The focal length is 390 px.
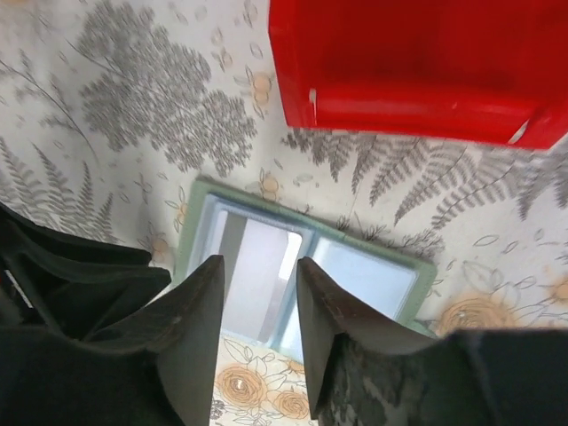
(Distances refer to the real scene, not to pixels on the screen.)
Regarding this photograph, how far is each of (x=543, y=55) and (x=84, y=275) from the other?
0.243 metres

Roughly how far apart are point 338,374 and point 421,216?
6.73 inches

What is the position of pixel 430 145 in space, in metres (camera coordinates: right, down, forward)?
(0.080, -0.037, 0.214)

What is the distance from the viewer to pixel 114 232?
27.4 centimetres

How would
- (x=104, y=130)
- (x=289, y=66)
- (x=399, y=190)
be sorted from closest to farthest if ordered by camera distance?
(x=289, y=66), (x=399, y=190), (x=104, y=130)

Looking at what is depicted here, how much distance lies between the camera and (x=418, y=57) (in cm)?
20.1

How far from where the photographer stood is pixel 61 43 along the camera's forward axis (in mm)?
238

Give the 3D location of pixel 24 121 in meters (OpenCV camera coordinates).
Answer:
(-0.184, -0.065, 0.261)

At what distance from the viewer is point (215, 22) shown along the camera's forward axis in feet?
0.709

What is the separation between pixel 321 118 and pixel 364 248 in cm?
8.3

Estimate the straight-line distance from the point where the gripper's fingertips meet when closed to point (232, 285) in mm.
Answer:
110

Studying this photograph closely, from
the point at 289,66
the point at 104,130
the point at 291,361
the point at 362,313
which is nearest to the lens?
the point at 362,313

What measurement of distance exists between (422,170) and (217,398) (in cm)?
23.2

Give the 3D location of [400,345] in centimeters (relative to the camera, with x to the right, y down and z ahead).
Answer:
(2.0, 2.3, 6.7)

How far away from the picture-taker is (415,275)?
226 mm

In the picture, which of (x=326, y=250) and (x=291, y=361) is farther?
(x=291, y=361)

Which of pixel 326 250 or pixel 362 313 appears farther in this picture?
pixel 326 250

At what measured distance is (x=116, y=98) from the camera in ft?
0.792

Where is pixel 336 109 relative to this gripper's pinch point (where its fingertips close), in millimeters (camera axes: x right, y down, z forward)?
(34, -68, 32)

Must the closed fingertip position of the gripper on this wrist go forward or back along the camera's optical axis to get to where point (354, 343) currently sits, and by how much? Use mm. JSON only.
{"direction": "back", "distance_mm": 81}

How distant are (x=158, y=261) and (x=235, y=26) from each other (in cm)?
16.5

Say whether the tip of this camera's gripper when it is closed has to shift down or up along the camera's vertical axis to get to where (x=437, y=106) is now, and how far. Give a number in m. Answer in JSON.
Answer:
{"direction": "up", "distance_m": 0.066}

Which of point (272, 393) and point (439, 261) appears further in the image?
point (272, 393)

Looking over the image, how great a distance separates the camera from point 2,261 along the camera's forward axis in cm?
15.5

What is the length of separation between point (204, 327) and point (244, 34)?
0.563 ft

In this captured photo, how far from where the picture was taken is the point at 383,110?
175 millimetres

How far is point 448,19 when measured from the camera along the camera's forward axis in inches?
7.62
